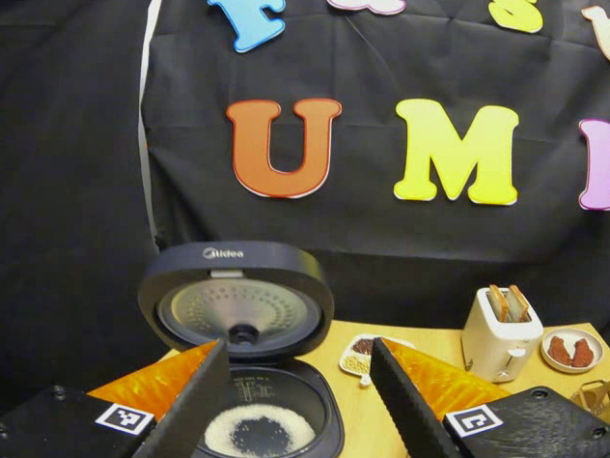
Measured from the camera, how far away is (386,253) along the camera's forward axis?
78.6cm

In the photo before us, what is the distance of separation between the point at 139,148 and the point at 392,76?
0.80 m

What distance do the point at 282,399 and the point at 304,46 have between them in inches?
36.98

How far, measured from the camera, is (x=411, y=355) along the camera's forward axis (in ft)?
0.41

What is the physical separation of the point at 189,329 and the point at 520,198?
801 mm

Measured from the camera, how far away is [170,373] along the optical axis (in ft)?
0.35

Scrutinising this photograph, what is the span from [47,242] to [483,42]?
51.49 inches

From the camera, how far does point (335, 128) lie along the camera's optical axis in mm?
771

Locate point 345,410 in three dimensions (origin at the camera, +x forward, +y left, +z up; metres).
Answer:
(0.467, -0.070, -0.376)

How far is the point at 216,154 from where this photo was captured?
86.6 centimetres

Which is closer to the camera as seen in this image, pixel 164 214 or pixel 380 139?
pixel 380 139

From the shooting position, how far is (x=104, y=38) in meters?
0.61

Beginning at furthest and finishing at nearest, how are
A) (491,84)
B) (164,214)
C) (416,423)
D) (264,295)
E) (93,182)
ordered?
(164,214) → (93,182) → (491,84) → (264,295) → (416,423)

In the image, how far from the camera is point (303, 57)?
737 mm

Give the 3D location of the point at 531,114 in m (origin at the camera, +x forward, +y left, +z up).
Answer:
(0.590, -0.593, 0.331)

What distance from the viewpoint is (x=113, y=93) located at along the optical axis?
2.362 feet

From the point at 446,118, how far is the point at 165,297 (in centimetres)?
74.8

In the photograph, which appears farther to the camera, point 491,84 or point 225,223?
point 225,223

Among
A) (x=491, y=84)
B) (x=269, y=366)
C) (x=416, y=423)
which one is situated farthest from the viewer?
(x=491, y=84)

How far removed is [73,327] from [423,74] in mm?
1250

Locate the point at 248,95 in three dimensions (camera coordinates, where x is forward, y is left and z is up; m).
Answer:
(0.806, 0.167, 0.438)

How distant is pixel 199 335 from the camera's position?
37.8 cm
